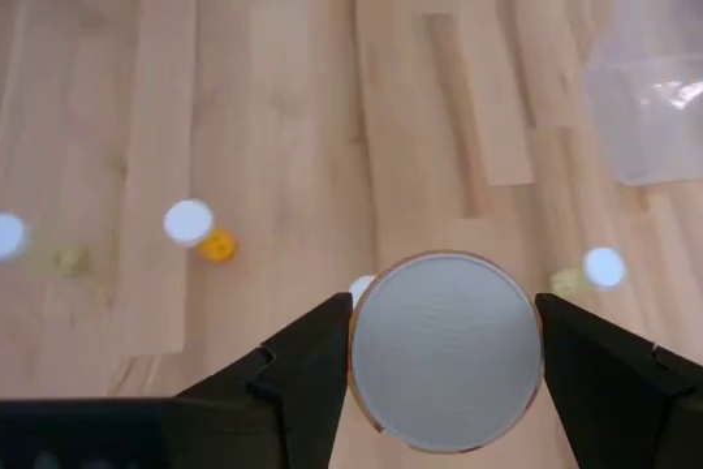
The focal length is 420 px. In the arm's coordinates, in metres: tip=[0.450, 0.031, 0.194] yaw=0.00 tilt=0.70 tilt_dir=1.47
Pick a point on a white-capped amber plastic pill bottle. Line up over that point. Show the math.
White-capped amber plastic pill bottle: at (443, 351)
Going straight down, the gripper lands at: (450, 310)
Offset right in the image ≈ -0.004 m
Offset up in the image ≈ -0.011 m
Image right, in the arm's axes = (cos(yaw), sin(yaw)) = (cos(0.00), sin(0.00)) = (1.000, 0.000)
Image up, in the arm's axes = (-sin(yaw), cos(yaw)) = (0.000, 1.000)
Move = offset right × image right + offset up × image up = -0.004 × (1.000, 0.000) + (-0.011) × (0.000, 1.000) = (-0.004, -0.011) m
Goal = tip + move = (0.450, 0.031) + (-0.004, -0.011) = (0.446, 0.020) m
Length of the move = √((-0.004)² + (-0.011)²) = 0.012 m
Lined up already (within 0.02 m)? 0.012 < 0.02, so yes
